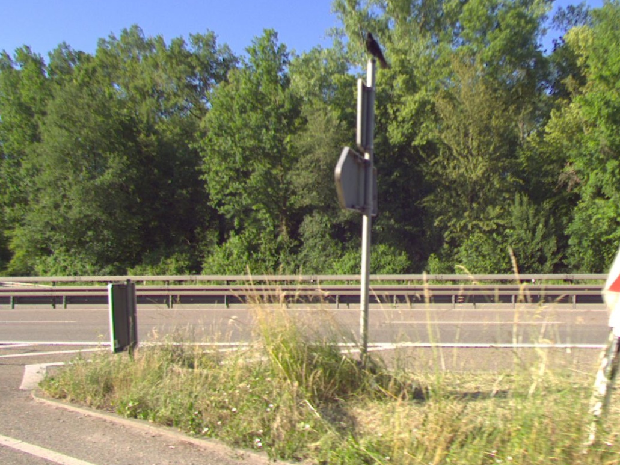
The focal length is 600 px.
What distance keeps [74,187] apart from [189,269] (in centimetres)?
944

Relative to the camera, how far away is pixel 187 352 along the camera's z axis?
10.1 m

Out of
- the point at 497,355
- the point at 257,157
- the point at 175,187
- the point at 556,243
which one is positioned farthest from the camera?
the point at 175,187

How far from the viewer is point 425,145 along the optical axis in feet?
135

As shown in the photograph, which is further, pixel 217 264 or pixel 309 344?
pixel 217 264

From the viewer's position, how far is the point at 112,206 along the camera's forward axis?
4396cm

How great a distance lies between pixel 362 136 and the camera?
568 cm

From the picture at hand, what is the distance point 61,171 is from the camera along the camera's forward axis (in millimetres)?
44316

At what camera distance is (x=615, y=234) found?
3519cm

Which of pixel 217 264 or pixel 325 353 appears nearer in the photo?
pixel 325 353

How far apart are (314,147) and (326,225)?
16.5ft

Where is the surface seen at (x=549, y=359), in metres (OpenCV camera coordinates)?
(3.53, 1.81, 8.52)

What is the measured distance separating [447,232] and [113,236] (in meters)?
24.3

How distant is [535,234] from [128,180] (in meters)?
28.5

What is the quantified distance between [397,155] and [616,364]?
36.3 metres

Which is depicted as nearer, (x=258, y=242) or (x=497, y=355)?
(x=497, y=355)

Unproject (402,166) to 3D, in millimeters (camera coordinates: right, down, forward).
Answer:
(7038, -4779, 45097)

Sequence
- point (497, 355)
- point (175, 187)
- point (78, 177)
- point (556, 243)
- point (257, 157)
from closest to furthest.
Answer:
point (497, 355) → point (556, 243) → point (257, 157) → point (78, 177) → point (175, 187)

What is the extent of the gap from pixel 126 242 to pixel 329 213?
58.0ft

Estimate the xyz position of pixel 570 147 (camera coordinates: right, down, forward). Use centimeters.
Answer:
(1783, -567, 4008)

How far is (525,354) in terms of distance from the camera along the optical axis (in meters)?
9.06

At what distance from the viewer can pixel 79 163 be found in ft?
145

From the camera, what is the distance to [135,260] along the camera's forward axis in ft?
165
